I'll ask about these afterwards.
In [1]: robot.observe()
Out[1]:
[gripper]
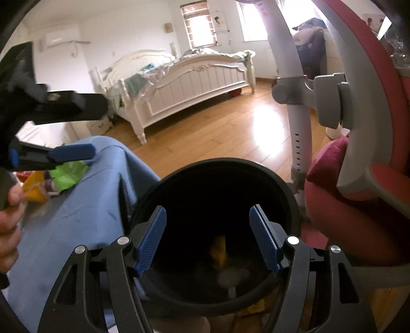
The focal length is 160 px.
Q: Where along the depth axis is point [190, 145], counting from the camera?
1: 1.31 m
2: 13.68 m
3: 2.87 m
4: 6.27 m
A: 1
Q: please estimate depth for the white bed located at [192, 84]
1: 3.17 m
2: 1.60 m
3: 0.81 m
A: 2
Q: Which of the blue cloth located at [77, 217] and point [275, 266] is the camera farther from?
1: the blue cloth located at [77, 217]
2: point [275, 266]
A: 1
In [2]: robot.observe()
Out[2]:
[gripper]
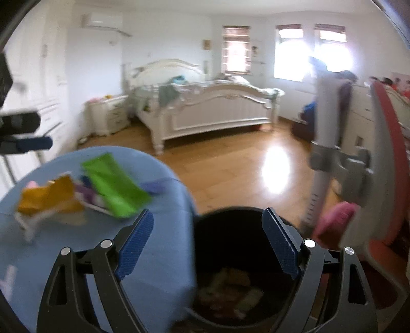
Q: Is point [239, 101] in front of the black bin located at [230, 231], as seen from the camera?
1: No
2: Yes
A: 1
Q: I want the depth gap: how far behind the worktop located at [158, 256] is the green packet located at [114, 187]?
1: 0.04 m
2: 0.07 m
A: 2
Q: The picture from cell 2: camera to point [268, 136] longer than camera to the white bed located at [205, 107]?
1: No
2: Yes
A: 2
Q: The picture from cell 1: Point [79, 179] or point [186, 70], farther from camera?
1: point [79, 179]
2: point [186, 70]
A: 2
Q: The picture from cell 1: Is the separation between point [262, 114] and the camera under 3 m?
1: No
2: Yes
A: 2
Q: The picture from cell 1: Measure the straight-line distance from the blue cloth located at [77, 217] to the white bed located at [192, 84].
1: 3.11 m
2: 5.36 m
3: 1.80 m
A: 3
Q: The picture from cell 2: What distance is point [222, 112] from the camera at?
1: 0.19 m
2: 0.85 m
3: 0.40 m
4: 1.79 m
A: 4
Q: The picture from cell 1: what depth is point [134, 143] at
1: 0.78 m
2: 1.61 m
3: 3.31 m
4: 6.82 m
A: 2
